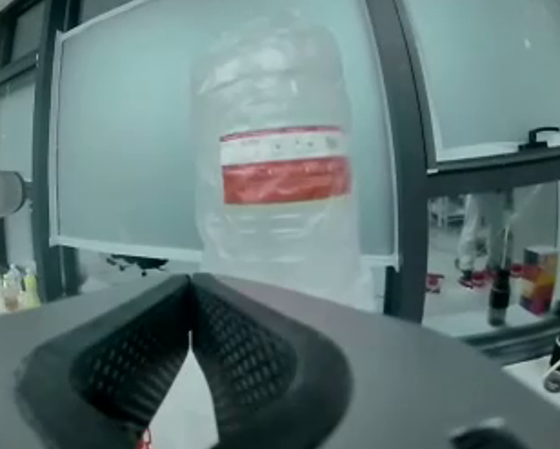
The depth of pixel [300, 108] is thirty-five centimetres.
From pixel [291, 111] to the bottle at [280, 169] it is eight centimetres.
Relative to pixel [291, 111], pixel [250, 6] is further back by fifty centimetres.
The straight-line distance between pixel [115, 31] and pixel [80, 75] is thirty-one centimetres.
